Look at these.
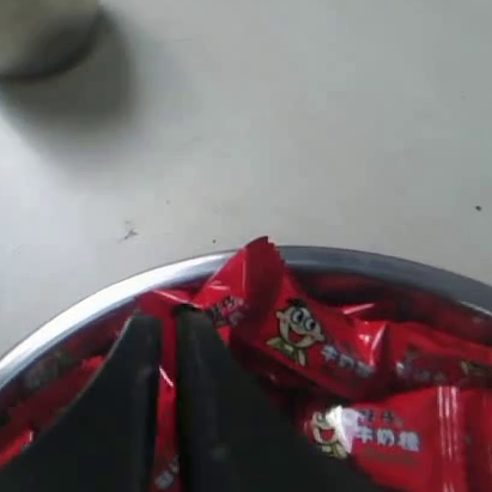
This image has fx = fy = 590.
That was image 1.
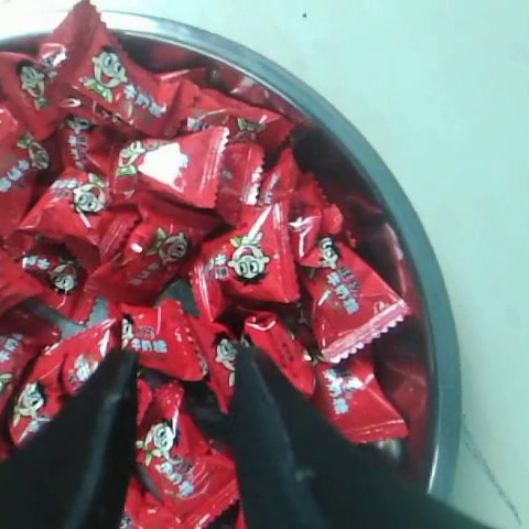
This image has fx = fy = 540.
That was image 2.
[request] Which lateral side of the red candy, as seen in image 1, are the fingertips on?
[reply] left
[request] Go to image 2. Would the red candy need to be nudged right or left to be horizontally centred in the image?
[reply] left
